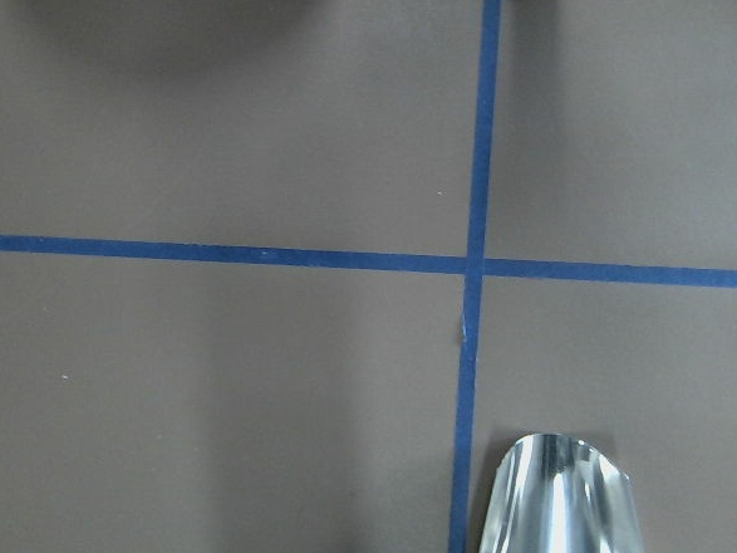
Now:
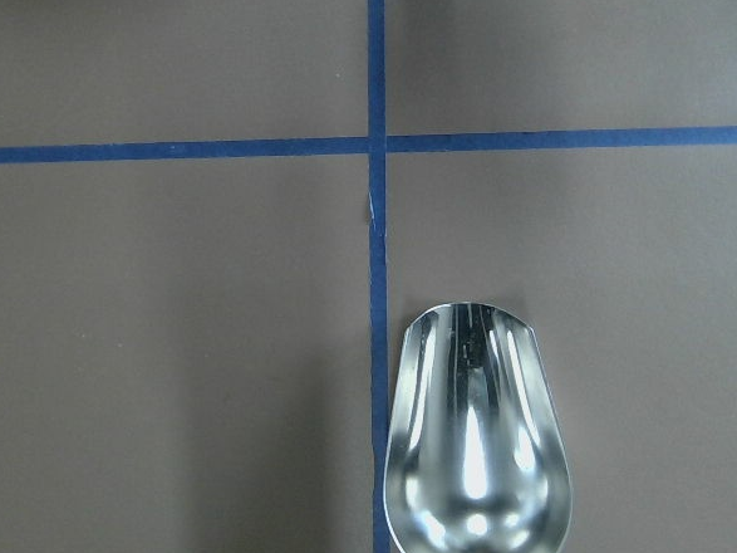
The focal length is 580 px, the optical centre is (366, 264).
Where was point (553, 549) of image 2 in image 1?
out of view
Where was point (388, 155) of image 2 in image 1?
[485, 277]
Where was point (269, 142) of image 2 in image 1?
[363, 255]
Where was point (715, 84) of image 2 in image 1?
out of view
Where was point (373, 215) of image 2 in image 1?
[465, 337]
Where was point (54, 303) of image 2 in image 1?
[132, 401]
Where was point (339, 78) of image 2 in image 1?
[440, 195]
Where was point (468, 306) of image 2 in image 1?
[559, 437]
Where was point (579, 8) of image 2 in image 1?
[693, 142]
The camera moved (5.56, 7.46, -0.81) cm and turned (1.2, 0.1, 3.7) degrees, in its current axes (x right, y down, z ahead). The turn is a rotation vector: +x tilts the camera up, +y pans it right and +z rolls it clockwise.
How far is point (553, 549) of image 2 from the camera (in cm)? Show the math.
Same point in image 1: out of view, so can't triangulate
Depth by eye ≈ 32.0 cm
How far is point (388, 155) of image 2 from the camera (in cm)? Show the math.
Same point in image 1: (485, 277)
Lens distortion: small
Without the rotation = (485, 277) rotated by (-1.2, -0.1, -3.7) degrees = (485, 281)
Parallax in y = 281 - 155 = 126 px
Pixels from centre = 281 - 264 = 17 px
Depth = (focal length * move down - pixels from centre * move ahead) / parallax = (580 * 7.46 - 17 * (-0.81)) / 126 = (4326.8 - (-13.77)) / 126 = 4340.57 / 126 = 34.4 cm
